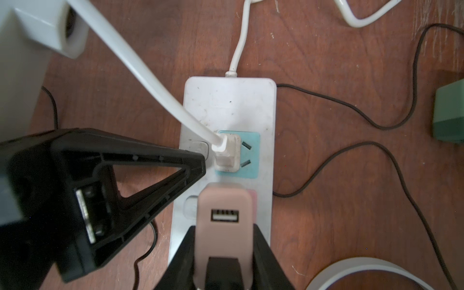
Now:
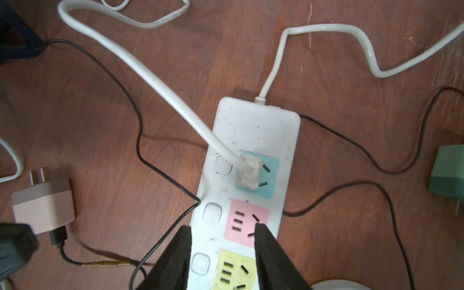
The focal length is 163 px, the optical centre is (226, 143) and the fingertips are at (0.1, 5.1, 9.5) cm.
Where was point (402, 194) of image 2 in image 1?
[405, 149]
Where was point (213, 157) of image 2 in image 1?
[186, 145]
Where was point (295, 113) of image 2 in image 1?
[269, 79]
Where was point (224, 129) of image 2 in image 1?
[194, 111]
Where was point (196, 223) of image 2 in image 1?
[177, 221]
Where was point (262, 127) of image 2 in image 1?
[235, 101]
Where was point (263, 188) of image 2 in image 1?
[246, 168]
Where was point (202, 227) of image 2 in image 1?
[183, 224]
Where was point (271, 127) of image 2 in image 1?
[245, 99]
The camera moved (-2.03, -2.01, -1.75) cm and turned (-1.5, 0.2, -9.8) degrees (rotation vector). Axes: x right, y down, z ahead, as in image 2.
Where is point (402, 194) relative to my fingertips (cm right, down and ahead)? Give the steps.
In image 1: (405, 149)
Lens distortion: small, but non-square pixels can throw off triangulation
Depth by eye ≈ 16.8 cm
Right of the camera ≈ 18.2 cm
Down from the camera ≈ 4.9 cm
Offset = (right, down, depth) - fingertips = (18.2, 4.9, 16.8) - (0.1, 5.1, 9.5) = (18.1, -0.2, 7.3) cm
Is that point where the fingertips would close? no
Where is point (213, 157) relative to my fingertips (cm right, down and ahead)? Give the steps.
In image 1: (186, 145)
Lens distortion: small
Without the rotation = (186, 145) rotated by (1.5, -0.2, 9.8) degrees = (186, 134)
Shift in x = 186 - 213 = -27 px
Pixels from centre = 186 - 226 = -40 px
Depth = (focal length × move right - pixels from centre × move ahead) / shift = (163 × (-2.03) - (-40) × (-1.75)) / (-27) = (-330.89 - 70) / (-27) = -400.89 / (-27) = 14.8 cm
Right of the camera = (x - centre x) × depth / focal length = (213 - 226) × 14.8 / 163 = -1.2 cm
Down from the camera = (y - centre y) × depth / focal length = (157 - 143) × 14.8 / 163 = 1.3 cm
Offset = (right, down, depth) - fingertips = (-1.2, 1.3, 14.8) - (0.1, 5.1, 9.5) = (-1.3, -3.8, 5.3) cm
Is that point where the fingertips would close? no
